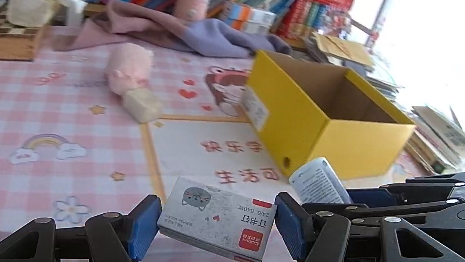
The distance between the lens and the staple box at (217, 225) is 5 inches.
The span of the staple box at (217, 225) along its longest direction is 2 inches.
